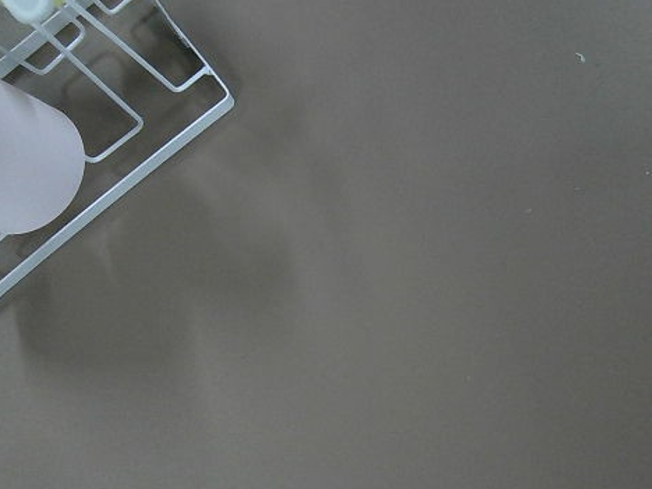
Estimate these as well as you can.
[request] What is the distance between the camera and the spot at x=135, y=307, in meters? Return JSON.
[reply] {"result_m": 0.423}
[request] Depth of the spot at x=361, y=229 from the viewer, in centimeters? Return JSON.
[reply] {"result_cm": 41.4}
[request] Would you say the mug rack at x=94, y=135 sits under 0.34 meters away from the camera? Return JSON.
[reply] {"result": false}
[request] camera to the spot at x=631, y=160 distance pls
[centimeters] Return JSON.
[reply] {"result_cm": 40.2}
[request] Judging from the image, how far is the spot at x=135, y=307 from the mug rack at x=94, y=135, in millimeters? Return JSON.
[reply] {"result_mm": 123}
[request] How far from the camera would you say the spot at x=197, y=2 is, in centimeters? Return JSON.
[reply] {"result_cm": 46.1}
